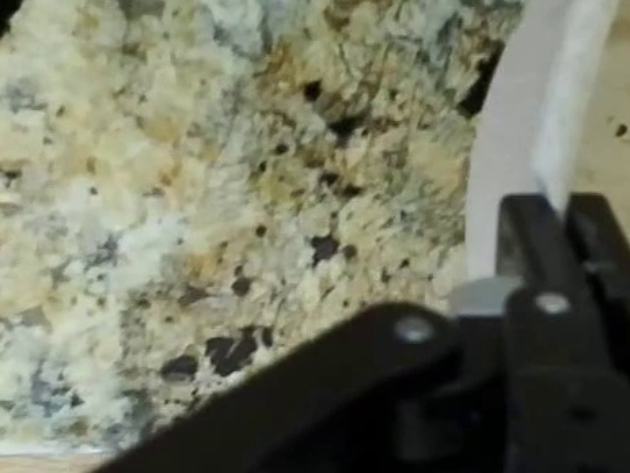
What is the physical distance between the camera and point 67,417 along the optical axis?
35.2 centimetres

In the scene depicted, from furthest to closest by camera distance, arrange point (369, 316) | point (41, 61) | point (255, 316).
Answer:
point (255, 316) > point (41, 61) > point (369, 316)

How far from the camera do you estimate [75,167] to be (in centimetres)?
32.5

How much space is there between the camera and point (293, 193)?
1.164 ft

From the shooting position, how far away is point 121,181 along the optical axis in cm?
33.1

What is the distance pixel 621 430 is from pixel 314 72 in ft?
0.856

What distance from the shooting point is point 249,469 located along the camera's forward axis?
0.317 ft

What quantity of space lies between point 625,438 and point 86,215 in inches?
10.26

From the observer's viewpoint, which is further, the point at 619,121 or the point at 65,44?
the point at 65,44

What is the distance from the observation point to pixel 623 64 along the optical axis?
0.772ft

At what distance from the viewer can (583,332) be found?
120mm

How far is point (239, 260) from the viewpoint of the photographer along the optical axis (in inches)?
13.99

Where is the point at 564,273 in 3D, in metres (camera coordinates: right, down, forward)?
(0.034, 0.005, 0.135)

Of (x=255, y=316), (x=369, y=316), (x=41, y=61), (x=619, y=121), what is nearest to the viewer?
(x=369, y=316)

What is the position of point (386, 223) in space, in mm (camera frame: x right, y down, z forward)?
(27, -5, 372)

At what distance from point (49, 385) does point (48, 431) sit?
17 millimetres

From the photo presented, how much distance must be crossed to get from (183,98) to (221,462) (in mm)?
243

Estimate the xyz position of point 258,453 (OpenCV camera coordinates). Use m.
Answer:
(-0.005, 0.021, 0.099)

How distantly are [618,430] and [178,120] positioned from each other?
255 millimetres

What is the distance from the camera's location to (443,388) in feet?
0.392

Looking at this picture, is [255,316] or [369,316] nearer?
[369,316]

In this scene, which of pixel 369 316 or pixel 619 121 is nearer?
pixel 369 316

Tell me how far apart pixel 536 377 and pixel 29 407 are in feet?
0.898
